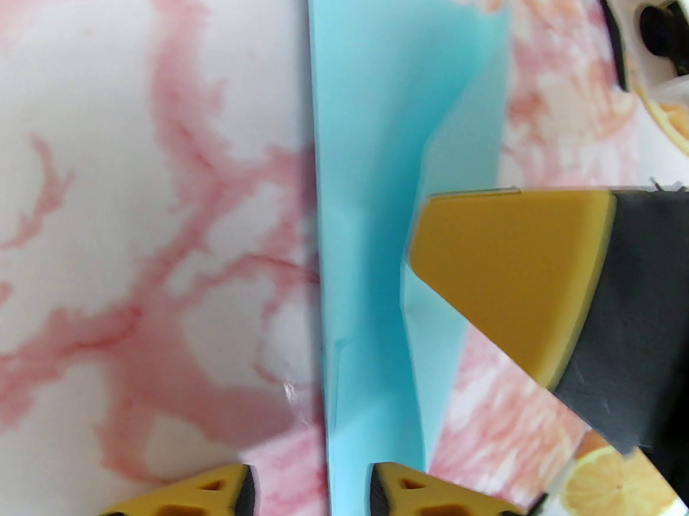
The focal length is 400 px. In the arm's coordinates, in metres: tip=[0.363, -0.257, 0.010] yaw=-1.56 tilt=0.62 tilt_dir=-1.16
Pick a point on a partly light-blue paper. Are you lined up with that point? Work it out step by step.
Partly light-blue paper: at (410, 68)
Spot straight below the gripper: (273, 454)
Gap right in the image ≈ 0.039 m
Gap up in the image ≈ 0.102 m
Image right, in the arm's axes = (cos(yaw), sin(yaw)) = (cos(-1.56), sin(-1.56)) = (0.011, -1.000)
Image up, in the arm's axes = (-sin(yaw), cos(yaw)) = (1.000, 0.011)
Move = gap right × image right + gap up × image up = 0.039 × (0.011, -1.000) + 0.102 × (1.000, 0.011) = (0.102, -0.038) m
Target = tip + move = (0.363, -0.257) + (0.102, -0.038) = (0.465, -0.295) m
Distance to move = √(0.102² + (-0.038)²) = 0.109 m
Lined up (within 0.02 m)? 0.109 ≥ 0.02, so no
